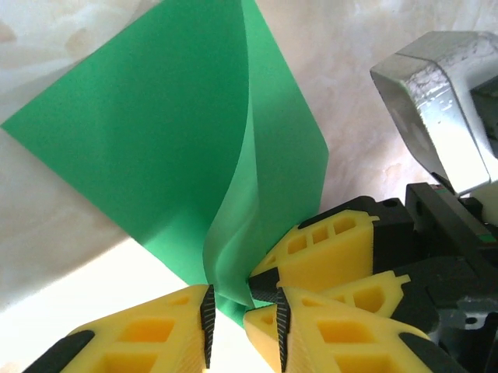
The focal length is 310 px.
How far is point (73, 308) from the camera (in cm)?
10.4
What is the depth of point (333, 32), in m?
0.147
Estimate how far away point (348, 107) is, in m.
0.165
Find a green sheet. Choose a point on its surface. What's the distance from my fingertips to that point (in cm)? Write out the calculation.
Where the fingertips would meet: pixel (246, 300), depth ~ 9.4 cm
Green sheet: pixel (182, 127), depth ~ 11.3 cm
Forward = object depth - fingertip depth = 11.3 - 9.4 = 1.9 cm
Right of the fingertips ~ -2.4 cm
Down from the fingertips ~ -5.7 cm
Distance = sqrt(forward**2 + right**2 + down**2) = sqrt(1.9**2 + (-2.4)**2 + (-5.7)**2) = 6.5 cm
